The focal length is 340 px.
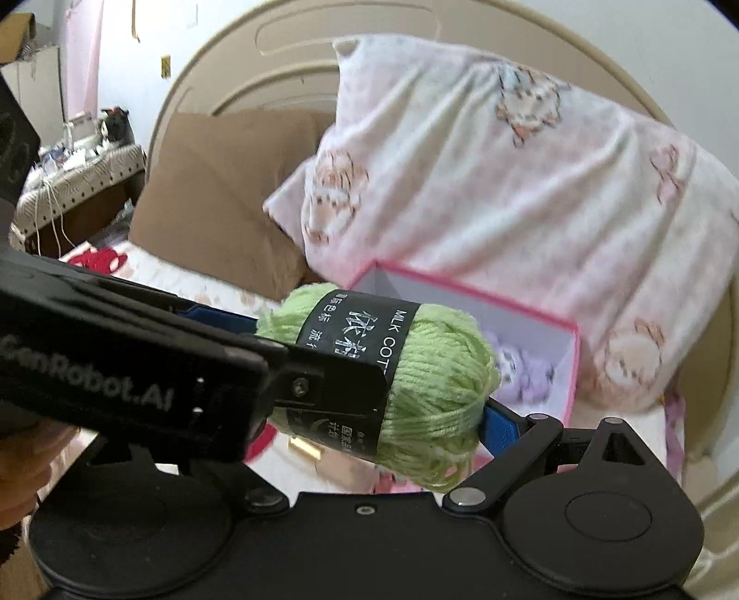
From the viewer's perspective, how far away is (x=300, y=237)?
52.0 cm

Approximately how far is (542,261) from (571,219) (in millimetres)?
66

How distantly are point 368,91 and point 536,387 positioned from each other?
0.447 metres

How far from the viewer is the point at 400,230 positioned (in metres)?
0.447

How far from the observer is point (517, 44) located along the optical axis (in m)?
0.332

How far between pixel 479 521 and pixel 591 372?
16.95 inches

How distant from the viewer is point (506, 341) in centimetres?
43.1

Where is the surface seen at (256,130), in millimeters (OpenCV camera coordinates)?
(-206, -359, 560)

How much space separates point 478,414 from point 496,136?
1.186ft

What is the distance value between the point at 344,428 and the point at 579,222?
1.206ft

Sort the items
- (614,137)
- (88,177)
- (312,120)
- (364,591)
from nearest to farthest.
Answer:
(364,591) < (614,137) < (312,120) < (88,177)

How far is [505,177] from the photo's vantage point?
36.5cm

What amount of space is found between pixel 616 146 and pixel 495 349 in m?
0.303

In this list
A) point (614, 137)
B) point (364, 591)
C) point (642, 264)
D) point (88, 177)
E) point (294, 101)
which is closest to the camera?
point (364, 591)

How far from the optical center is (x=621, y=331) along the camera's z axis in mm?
343

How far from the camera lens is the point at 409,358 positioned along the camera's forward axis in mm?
116

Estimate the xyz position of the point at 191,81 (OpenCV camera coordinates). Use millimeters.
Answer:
(-466, -644, 674)

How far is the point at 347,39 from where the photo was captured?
1.259 feet

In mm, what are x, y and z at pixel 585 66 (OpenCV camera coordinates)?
(299, -344, 296)

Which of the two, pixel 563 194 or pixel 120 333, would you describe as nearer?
pixel 120 333

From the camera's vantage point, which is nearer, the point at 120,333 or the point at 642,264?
the point at 120,333

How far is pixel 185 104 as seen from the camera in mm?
736

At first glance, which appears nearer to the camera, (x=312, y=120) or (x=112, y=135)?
(x=312, y=120)
